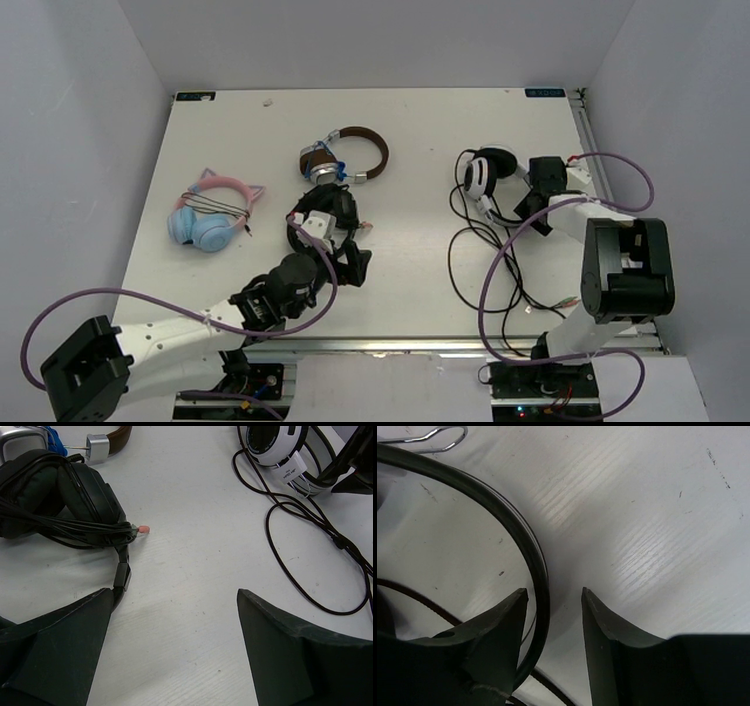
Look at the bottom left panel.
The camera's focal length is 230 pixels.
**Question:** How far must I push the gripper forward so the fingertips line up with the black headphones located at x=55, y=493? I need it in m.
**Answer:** 0.105 m

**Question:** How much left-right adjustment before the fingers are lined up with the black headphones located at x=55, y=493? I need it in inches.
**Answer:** Left: 4.5 in

